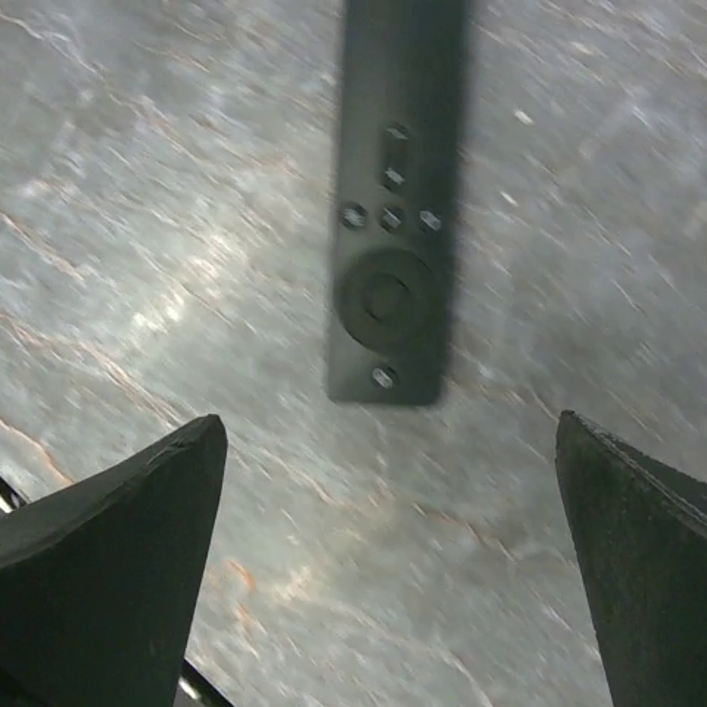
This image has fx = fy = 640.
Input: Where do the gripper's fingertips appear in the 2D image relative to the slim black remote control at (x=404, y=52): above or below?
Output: below
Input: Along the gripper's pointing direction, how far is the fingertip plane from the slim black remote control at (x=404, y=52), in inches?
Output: 4.5 inches
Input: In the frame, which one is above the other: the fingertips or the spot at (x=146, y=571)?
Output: the fingertips
